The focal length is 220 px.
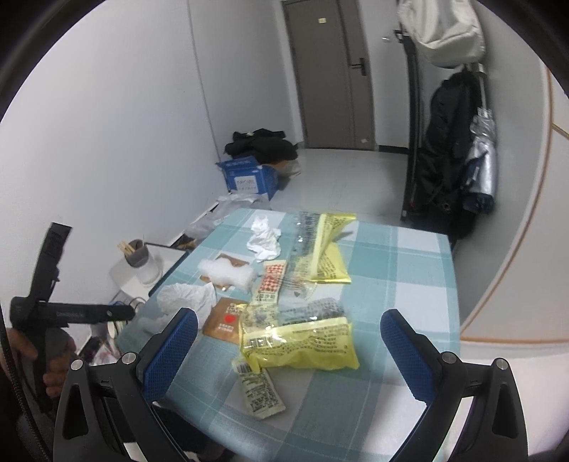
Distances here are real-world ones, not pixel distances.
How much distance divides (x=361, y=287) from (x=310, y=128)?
2526 mm

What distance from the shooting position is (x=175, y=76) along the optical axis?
31.86 inches

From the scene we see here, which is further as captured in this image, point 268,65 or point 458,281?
point 268,65

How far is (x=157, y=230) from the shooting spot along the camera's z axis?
0.982 m

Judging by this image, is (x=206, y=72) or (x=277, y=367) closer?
(x=277, y=367)

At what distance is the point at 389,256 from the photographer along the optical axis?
31.0 centimetres

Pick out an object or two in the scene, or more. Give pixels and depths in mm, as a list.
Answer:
- red-checked packet [270, 280]: 299 mm
- small sachet [259, 387]: 185 mm
- black coat [451, 152]: 346 mm
- big yellow bag [302, 344]: 202 mm

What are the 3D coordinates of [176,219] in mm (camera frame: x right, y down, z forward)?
(-630, -148, 1092)

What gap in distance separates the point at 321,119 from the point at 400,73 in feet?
3.592

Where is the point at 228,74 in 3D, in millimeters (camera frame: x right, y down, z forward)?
(-448, -1251, 1179)

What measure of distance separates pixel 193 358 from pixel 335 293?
20.0cm

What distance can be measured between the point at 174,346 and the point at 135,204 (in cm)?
104.7

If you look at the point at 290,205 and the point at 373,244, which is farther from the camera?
the point at 290,205

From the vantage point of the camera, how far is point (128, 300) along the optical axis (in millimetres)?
747

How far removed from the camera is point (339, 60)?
166.8cm

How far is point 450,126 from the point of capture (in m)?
0.312

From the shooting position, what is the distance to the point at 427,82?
0.695 metres

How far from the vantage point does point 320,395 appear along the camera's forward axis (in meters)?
0.179
